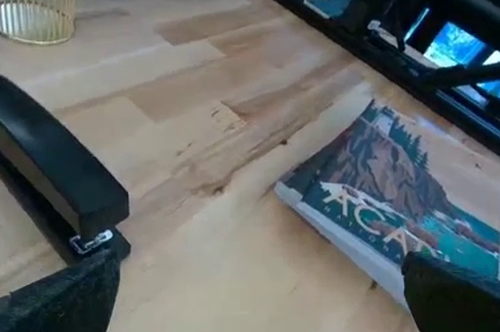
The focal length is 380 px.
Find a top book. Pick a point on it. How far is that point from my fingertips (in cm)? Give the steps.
Where the fingertips would meet: pixel (249, 266), depth: about 11.0 cm
Top book: pixel (394, 191), depth: about 31.4 cm
Ahead = object depth - fingertip depth = 31.4 - 11.0 = 20.4 cm
Right of the fingertips: about 14.2 cm
Down from the fingertips: about -2.7 cm
Total distance = sqrt(ahead^2 + right^2 + down^2) = sqrt(20.4^2 + 14.2^2 + (-2.7)^2) = 25.0 cm
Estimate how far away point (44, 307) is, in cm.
7.2
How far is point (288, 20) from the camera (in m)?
0.57
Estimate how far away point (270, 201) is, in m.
0.32
